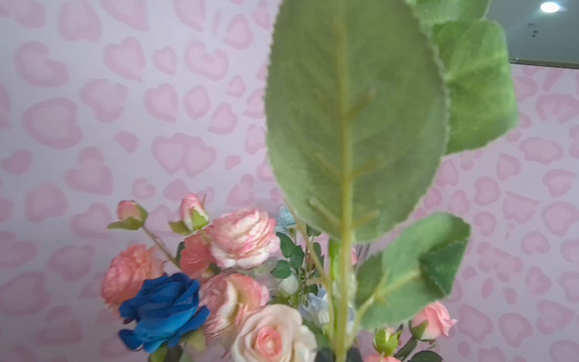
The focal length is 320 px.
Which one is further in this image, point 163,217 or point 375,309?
point 163,217

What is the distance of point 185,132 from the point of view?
64.9cm

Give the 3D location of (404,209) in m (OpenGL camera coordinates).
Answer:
(0.028, -0.006, -0.074)

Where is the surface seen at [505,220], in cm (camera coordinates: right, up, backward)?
(52.6, -8.9, -70.9)

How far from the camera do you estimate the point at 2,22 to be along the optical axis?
0.483 m

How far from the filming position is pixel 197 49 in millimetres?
618

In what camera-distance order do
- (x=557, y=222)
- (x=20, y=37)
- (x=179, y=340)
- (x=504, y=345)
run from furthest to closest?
(x=504, y=345) > (x=557, y=222) > (x=20, y=37) > (x=179, y=340)

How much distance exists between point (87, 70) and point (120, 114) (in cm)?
7.3

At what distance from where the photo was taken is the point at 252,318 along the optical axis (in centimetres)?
31.5

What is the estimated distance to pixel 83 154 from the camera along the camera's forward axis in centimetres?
57.3

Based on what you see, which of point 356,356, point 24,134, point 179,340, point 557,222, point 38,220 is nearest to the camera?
point 356,356

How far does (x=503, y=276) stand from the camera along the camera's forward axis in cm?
70.0

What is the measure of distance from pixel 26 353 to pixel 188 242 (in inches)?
17.11

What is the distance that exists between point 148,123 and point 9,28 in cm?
19.8

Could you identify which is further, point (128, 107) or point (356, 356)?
point (128, 107)

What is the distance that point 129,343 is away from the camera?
0.294 m

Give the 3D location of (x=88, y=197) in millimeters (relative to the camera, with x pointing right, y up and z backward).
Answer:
(-327, -27, -595)

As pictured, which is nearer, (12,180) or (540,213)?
(12,180)

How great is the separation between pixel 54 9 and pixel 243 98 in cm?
30.5

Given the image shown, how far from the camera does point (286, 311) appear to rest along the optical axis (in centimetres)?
31.8

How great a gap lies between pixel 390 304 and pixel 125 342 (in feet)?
0.926

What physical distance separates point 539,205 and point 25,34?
3.178 ft

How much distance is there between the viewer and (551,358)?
0.610 m
